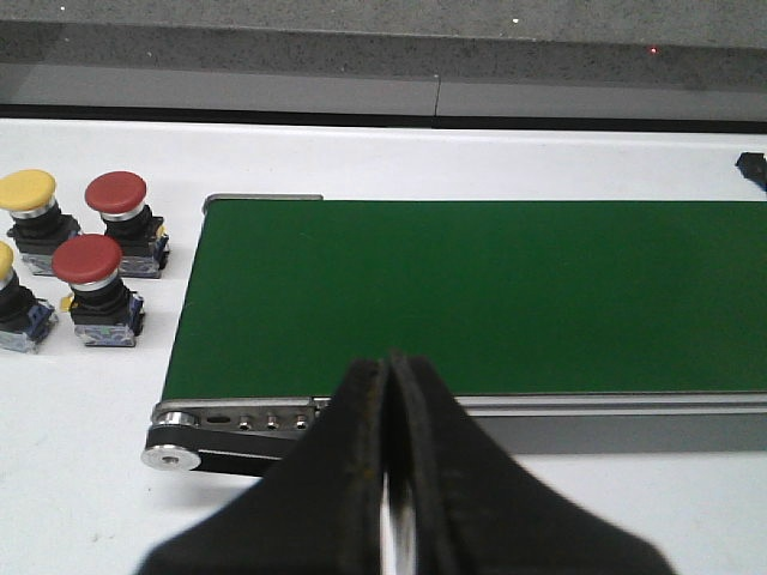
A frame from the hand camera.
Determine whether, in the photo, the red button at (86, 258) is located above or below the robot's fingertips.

above

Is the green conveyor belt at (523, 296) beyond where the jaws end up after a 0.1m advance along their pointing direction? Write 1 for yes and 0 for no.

1

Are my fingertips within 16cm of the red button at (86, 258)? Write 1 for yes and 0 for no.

0

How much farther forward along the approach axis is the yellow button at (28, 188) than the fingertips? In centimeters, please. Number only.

28.5

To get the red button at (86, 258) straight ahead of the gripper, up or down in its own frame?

down

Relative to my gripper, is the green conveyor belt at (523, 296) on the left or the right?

right

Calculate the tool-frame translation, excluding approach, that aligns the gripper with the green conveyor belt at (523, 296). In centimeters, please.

right 8.7 / down 7.2

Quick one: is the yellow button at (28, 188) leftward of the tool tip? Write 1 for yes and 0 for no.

1

